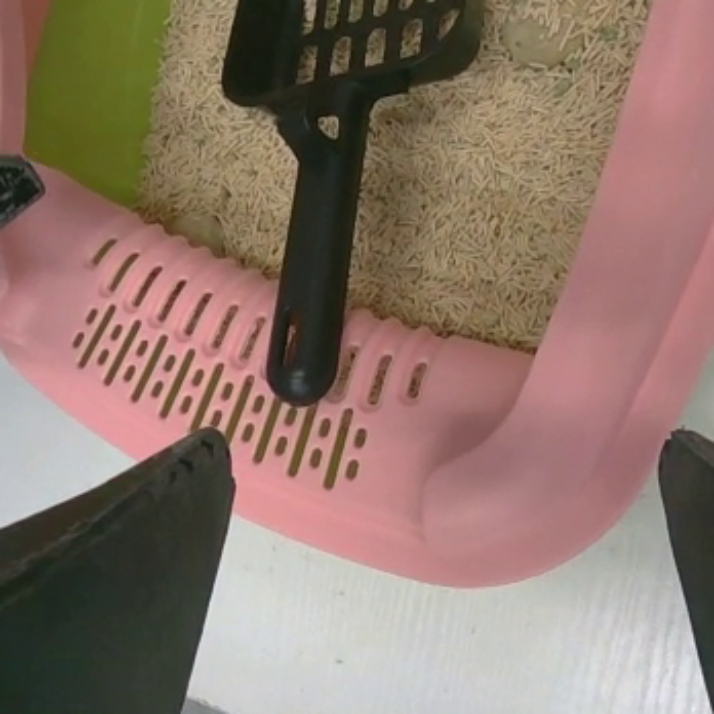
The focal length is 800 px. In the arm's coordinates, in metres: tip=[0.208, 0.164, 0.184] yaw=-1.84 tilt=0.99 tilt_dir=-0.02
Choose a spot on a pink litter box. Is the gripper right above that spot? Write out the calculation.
Pink litter box: pixel (458, 460)
Spot straight below the gripper: (545, 432)
Error right in the picture ≈ -0.025 m
Error up in the picture ≈ -0.009 m
Picture right, in the arm's axes = (cos(yaw), sin(yaw)) = (cos(-1.84), sin(-1.84)) = (-0.266, -0.964)
Picture up, in the arm's axes = (-sin(yaw), cos(yaw)) = (0.964, -0.266)
Move = error right × picture right + error up × picture up = -0.025 × (-0.266, -0.964) + (-0.009) × (0.964, -0.266) = (-0.002, 0.026) m
Target = tip + move = (0.208, 0.164) + (-0.002, 0.026) = (0.206, 0.190) m
Length of the move = √((-0.002)² + 0.026²) = 0.026 m
Lined up (within 0.02 m)? 0.026 ≥ 0.02, so no
